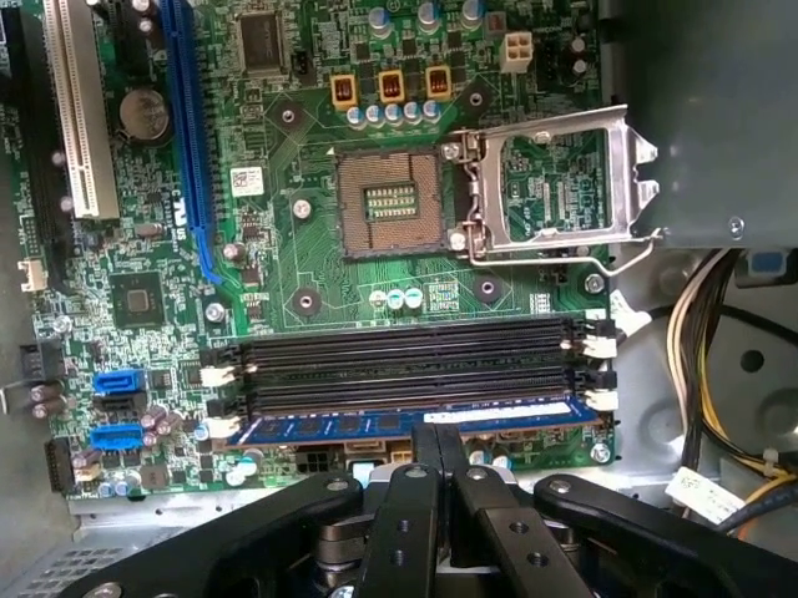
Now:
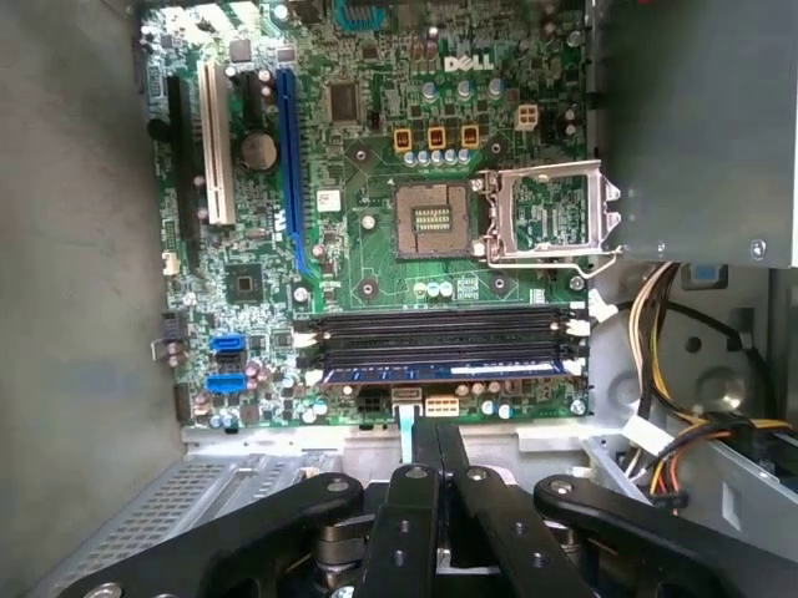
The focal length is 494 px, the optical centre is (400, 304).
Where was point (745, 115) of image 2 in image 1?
out of view
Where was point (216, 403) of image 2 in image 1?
[108, 463]
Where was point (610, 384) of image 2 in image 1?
[641, 417]
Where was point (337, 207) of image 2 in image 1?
[259, 190]
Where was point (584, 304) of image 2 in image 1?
[604, 312]
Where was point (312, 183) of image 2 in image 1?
[223, 158]
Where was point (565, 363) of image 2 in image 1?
[585, 399]
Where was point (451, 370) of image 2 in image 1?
[425, 417]
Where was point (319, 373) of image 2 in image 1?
[241, 421]
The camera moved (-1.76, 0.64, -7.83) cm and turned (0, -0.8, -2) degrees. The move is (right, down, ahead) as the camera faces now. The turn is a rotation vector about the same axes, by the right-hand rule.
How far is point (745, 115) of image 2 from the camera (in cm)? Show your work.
In image 1: out of view, so can't triangulate
Estimated depth ≈ 15.1 cm
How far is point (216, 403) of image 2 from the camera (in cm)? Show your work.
In image 1: (108, 463)
Lens distortion: small
With the camera's turn undone = (108, 463) rotated by (0, 0.8, 2) degrees = (112, 452)
Parallax in x = 112 - 216 = -104 px
Pixels from centre = 112 - 400 = -288 px
Depth = (focal length · move right - pixels from centre · move ahead) / parallax = (494 · (-1.76) - (-288) · (-7.83)) / (-104) = (-869.44 - 2255.04) / (-104) = -3124.48 / (-104) = 30.0 cm
